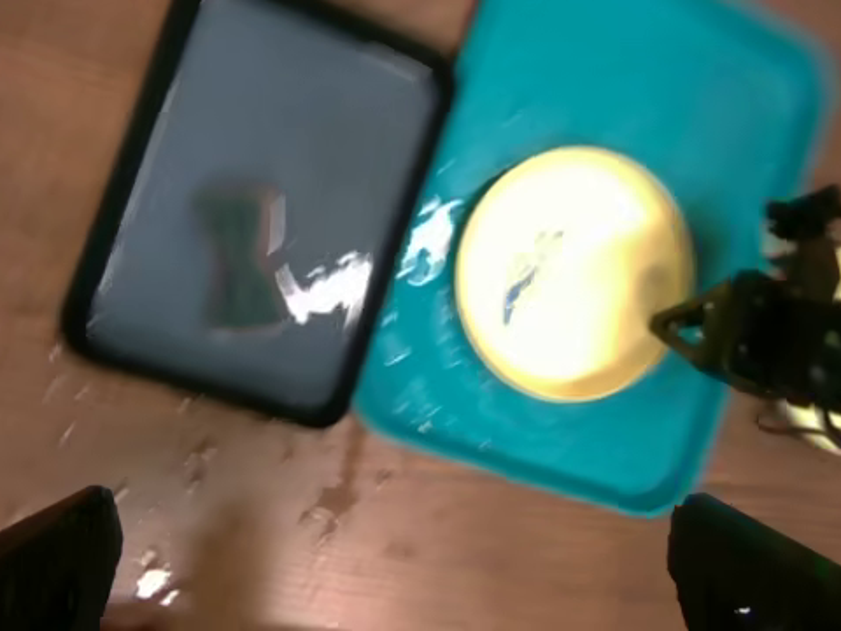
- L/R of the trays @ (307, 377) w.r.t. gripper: left
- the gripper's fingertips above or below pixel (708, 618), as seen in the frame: above
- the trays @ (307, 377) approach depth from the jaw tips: 10.6 in
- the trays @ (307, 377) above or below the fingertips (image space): above
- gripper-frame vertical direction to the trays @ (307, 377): down
